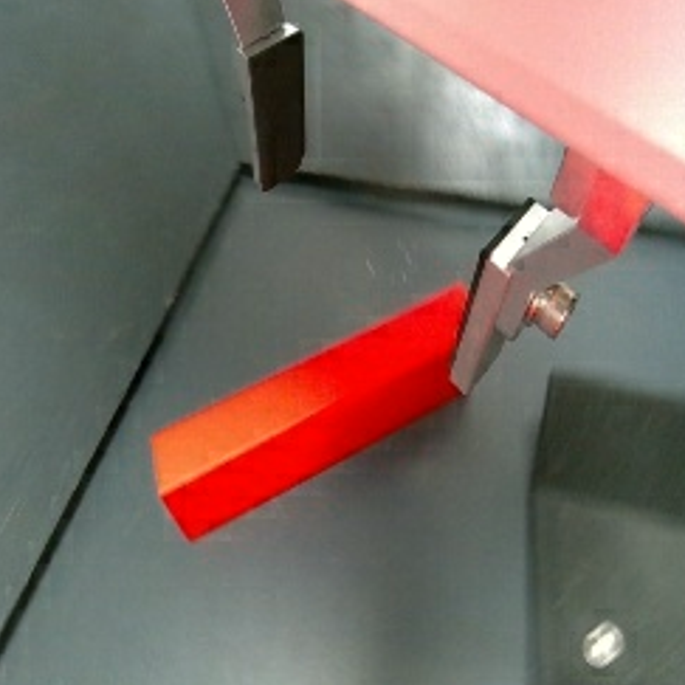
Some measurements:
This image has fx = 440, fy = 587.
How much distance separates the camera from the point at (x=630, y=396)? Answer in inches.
Approximately 7.2 inches.

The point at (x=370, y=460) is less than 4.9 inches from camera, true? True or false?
false

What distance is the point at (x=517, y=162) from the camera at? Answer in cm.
28.3 centimetres.

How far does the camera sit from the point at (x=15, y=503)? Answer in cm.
Estimated at 18.7 centimetres.

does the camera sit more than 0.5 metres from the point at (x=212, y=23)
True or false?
false

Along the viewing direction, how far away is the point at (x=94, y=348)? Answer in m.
0.223 metres.

